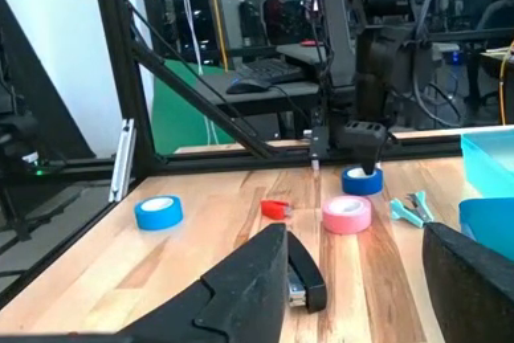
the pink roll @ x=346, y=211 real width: 57 mm
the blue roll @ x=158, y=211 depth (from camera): 561 mm
